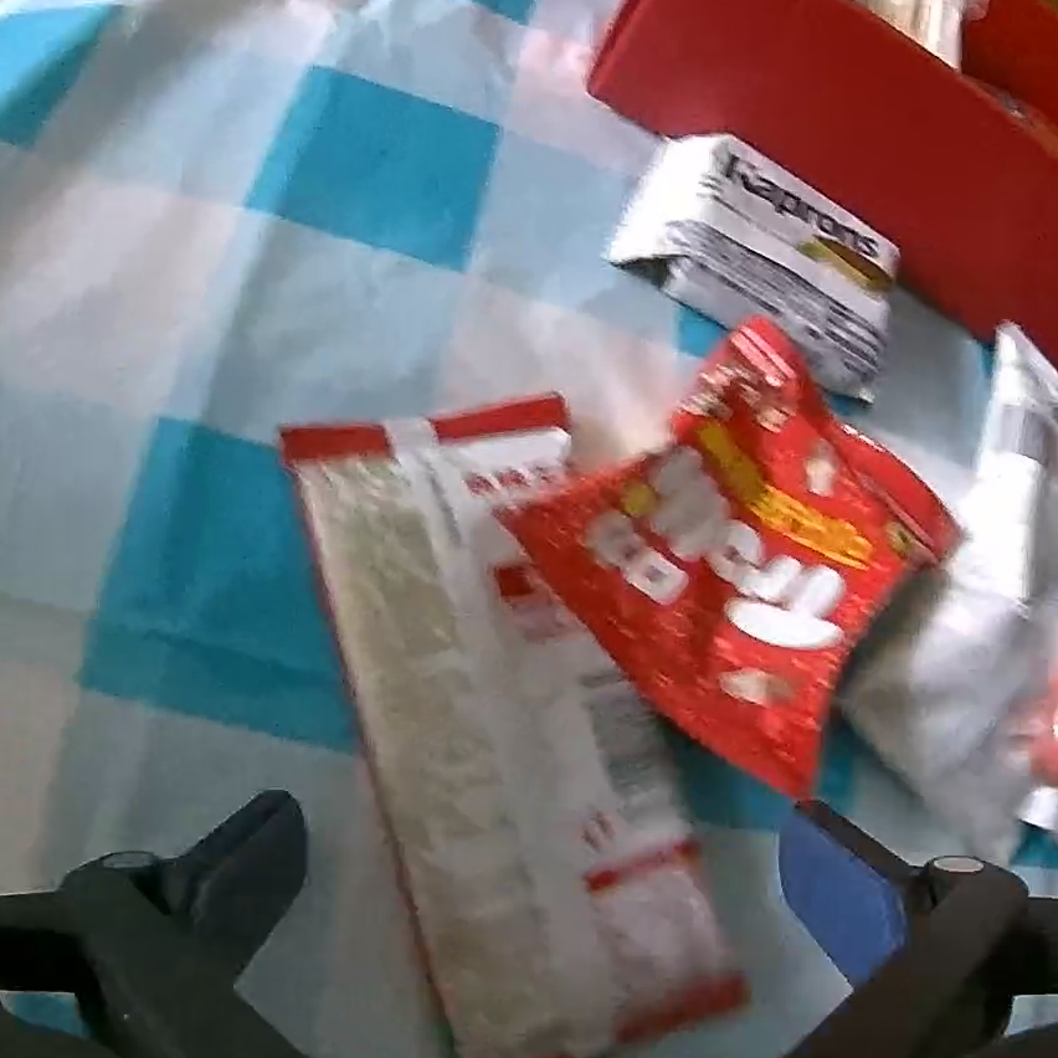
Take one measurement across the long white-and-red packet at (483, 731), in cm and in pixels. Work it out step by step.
True size ≈ 5.2 cm
Opposite edges: (371, 766), (628, 686)
Size in the image = √((628 - 371)² + (766 - 686)²) = 269 px
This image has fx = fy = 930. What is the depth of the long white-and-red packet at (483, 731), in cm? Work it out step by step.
Distance from the camera = focal length · true size / size in the image = 930 · 5.2 / 269 = 18.0 cm
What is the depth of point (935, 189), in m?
0.229
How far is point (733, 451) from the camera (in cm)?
19.5
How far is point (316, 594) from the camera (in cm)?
17.0
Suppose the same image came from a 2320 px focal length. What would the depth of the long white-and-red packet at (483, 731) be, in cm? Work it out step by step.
Distance from the camera = focal length · true size / size in the image = 2320 · 5.2 / 269 = 44.8 cm
